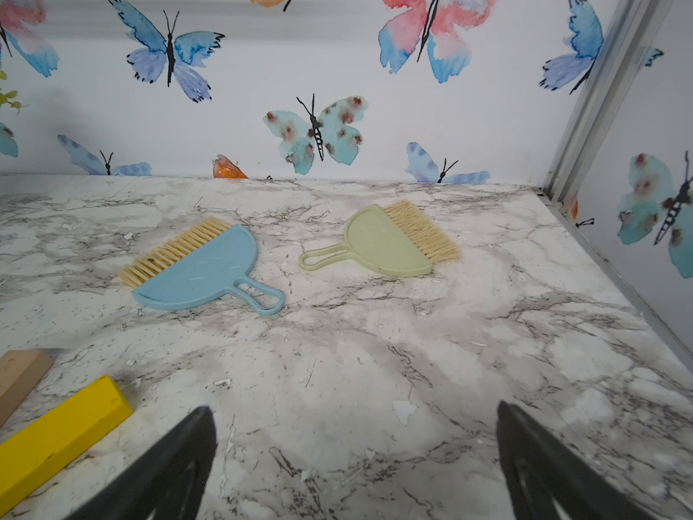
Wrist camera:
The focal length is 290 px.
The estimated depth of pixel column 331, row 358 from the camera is 22 cm.
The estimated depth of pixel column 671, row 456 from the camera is 17 cm.
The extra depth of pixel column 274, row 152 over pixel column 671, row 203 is 15 cm.
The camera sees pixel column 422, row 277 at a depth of 29 cm.
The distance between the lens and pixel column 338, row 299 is 27 cm.
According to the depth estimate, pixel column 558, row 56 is 37 cm from the camera.
